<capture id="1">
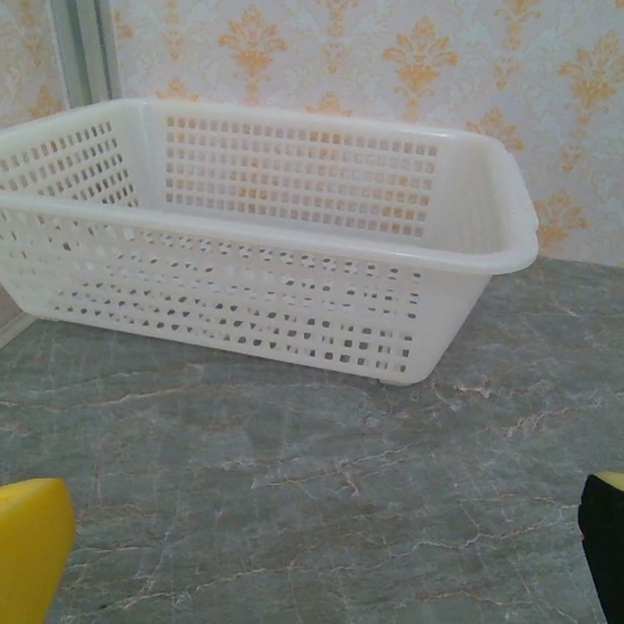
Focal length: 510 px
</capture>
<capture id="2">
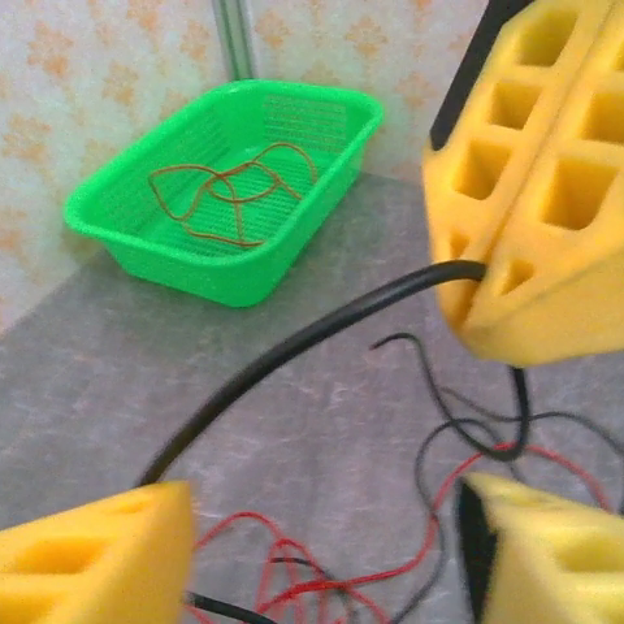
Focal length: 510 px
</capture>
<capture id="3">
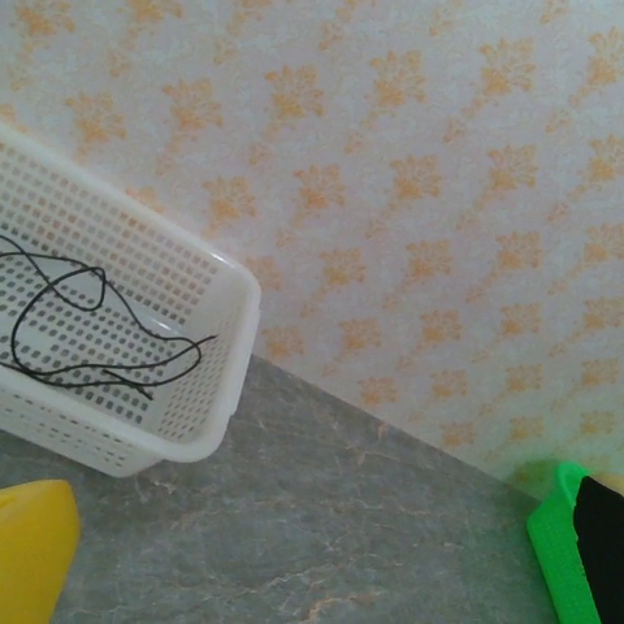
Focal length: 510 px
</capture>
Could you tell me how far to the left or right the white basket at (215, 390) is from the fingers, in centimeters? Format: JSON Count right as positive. {"right_cm": -8.9}
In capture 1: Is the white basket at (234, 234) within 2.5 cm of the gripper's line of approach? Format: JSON {"result": false}
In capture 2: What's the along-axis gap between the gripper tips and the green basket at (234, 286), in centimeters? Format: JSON {"result_cm": 39.9}
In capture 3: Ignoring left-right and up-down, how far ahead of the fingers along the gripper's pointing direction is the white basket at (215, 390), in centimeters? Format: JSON {"result_cm": 27.5}
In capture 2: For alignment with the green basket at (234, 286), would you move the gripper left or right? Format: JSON {"result": "left"}
